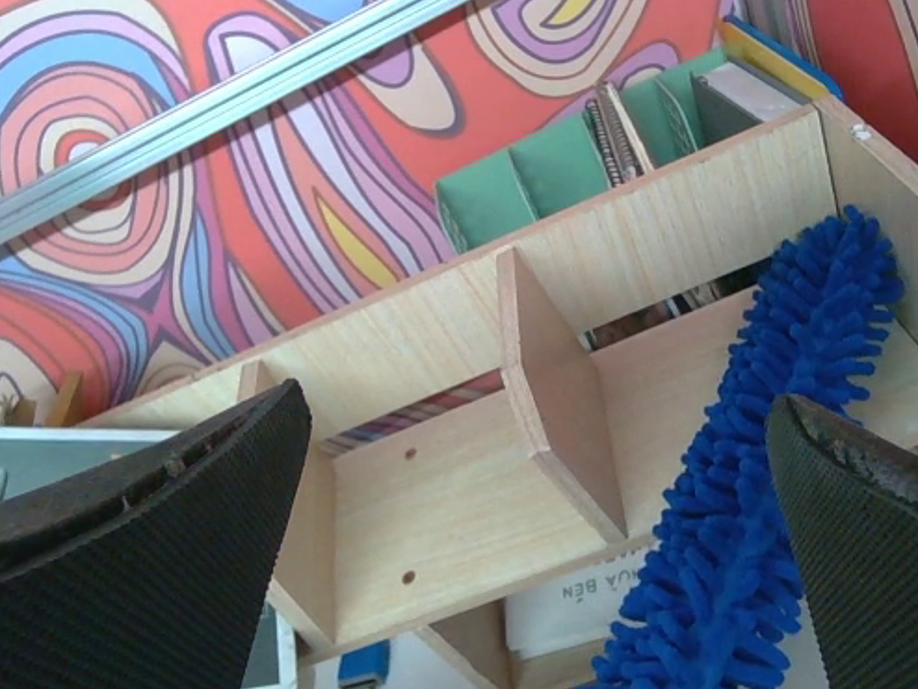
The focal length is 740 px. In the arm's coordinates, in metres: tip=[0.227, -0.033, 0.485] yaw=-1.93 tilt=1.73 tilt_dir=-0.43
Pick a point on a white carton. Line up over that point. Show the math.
White carton: pixel (575, 600)
Spot straight below the gripper: below the picture
Error right in the picture ≈ -0.122 m
Error up in the picture ≈ 0.157 m
Picture right, in the arm's axes = (cos(yaw), sin(yaw)) = (cos(-1.93), sin(-1.93)) = (-0.352, -0.936)
Picture up, in the arm's axes = (-sin(yaw), cos(yaw)) = (0.936, -0.352)
Move = error right · picture right + error up · picture up = -0.122 · (-0.352, -0.936) + 0.157 · (0.936, -0.352) = (0.190, 0.059) m
New position = tip + move = (0.227, -0.033) + (0.190, 0.059) = (0.417, 0.026) m
Length of the move = √(0.190² + 0.059²) = 0.199 m
Lined up already (within 0.02 m)? 0.199 ≥ 0.02, so no
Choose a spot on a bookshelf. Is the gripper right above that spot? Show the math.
Bookshelf: pixel (417, 340)
Spot straight below the gripper: below the picture
Error right in the picture ≈ -0.150 m
Error up in the picture ≈ 0.238 m
Picture right, in the arm's axes = (cos(yaw), sin(yaw)) = (cos(-1.93), sin(-1.93)) = (-0.352, -0.936)
Picture up, in the arm's axes = (-sin(yaw), cos(yaw)) = (0.936, -0.352)
Move = error right · picture right + error up · picture up = -0.150 · (-0.352, -0.936) + 0.238 · (0.936, -0.352) = (0.276, 0.057) m
New position = tip + move = (0.227, -0.033) + (0.276, 0.057) = (0.503, 0.024) m
Length of the move = √(0.276² + 0.057²) = 0.282 m
Lined up (within 0.02 m)? 0.282 ≥ 0.02, so no
